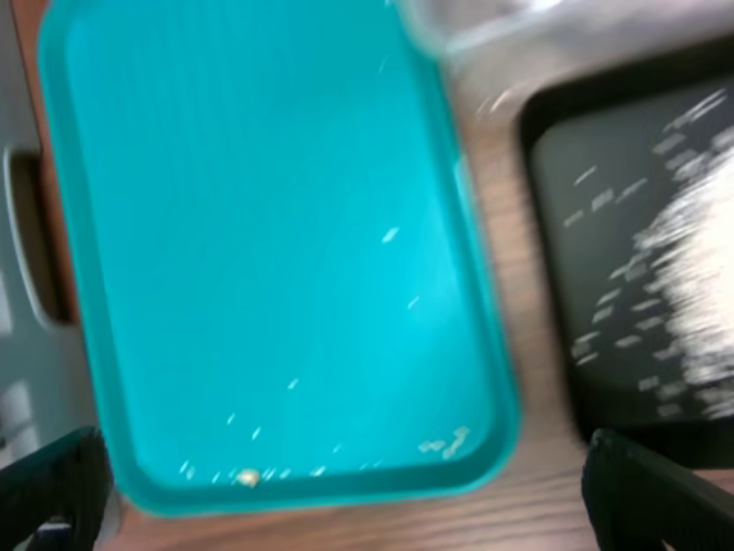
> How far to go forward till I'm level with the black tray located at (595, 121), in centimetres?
About 20.5 centimetres.
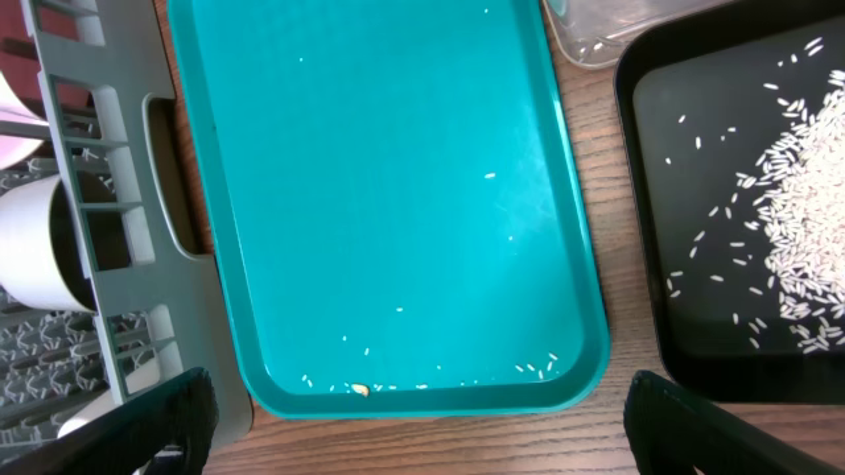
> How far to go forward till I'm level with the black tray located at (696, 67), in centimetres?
About 17.8 centimetres.
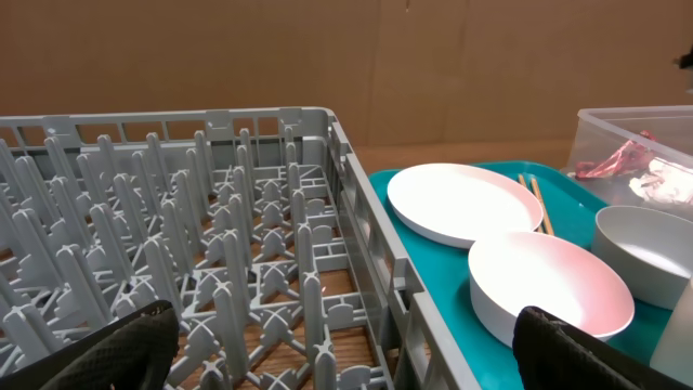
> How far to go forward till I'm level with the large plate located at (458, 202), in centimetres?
About 33.8 centimetres.
